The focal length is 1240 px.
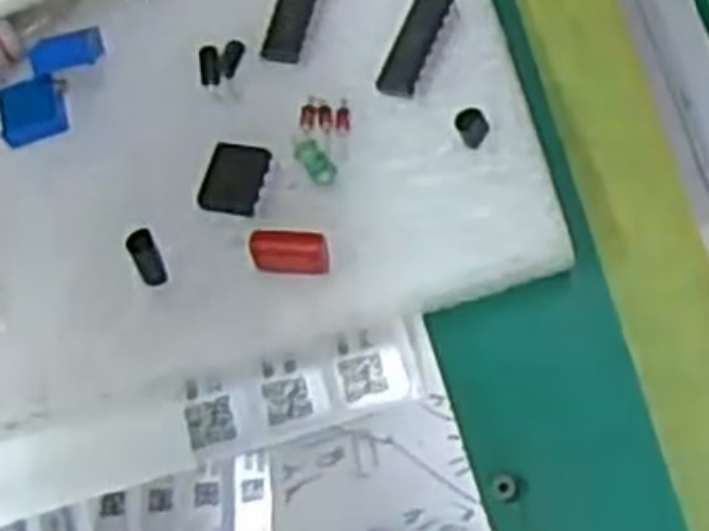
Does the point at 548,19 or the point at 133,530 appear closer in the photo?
the point at 133,530

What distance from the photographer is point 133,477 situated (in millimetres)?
188

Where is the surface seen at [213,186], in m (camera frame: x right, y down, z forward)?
(-0.022, -0.012, 0.192)

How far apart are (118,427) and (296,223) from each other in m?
0.04

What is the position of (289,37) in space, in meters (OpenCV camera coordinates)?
(-0.011, -0.038, 0.205)

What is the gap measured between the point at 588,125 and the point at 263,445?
0.07m

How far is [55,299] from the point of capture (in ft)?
0.62

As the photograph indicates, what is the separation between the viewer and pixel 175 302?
188 millimetres

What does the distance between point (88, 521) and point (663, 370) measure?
0.09 m

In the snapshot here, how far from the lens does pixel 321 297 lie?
0.18 meters

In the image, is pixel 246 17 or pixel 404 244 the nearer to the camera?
pixel 404 244

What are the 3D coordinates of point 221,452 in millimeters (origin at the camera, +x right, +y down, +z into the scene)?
(-20, 28, 188)

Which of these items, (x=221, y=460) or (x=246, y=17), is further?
(x=246, y=17)

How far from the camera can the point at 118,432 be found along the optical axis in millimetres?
191

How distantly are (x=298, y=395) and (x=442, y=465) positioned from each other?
0.03m

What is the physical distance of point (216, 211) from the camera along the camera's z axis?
0.19 metres

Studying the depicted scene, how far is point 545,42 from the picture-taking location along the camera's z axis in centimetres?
20.4

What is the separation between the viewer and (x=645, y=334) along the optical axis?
0.18m

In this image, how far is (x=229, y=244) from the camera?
0.623 feet

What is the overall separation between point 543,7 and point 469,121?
0.113 feet

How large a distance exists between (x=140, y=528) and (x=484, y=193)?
70 millimetres
